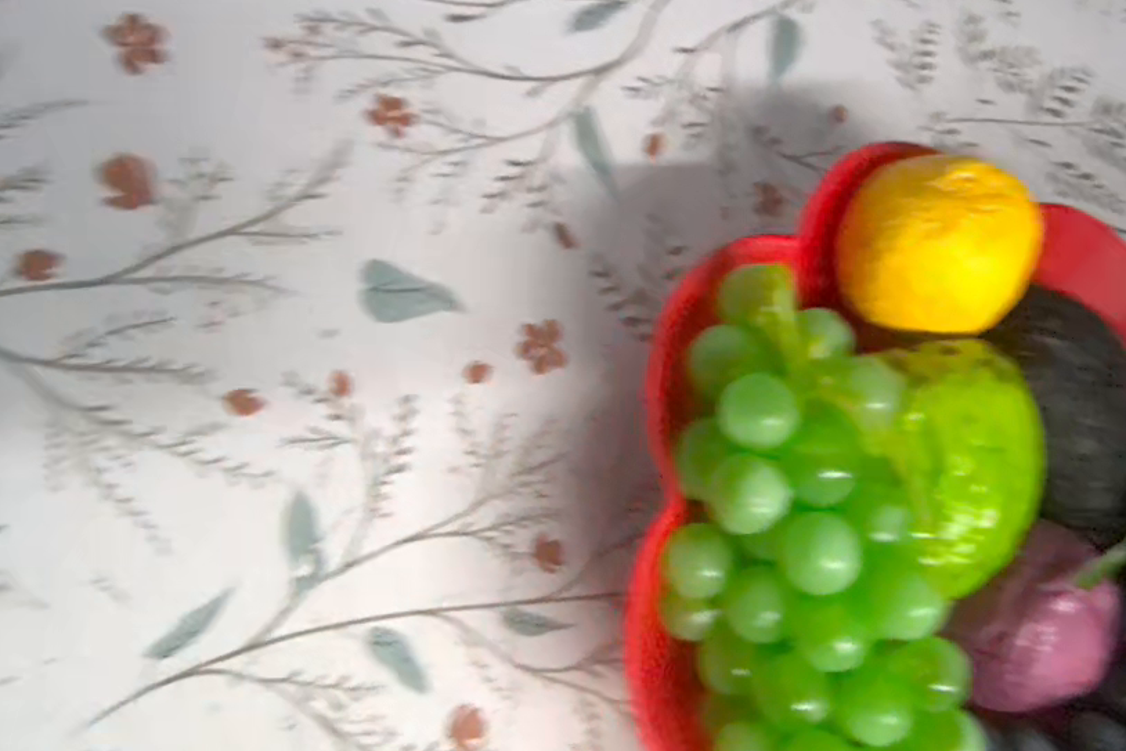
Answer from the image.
Does a 8.8 centimeters opening suffice to grasp the yellow pear across its width? Answer yes or no. Yes.
What's the camera depth reading for the small purple fruit? 27.2 centimeters.
Say the depth of the black avocado. 28.5 centimeters.
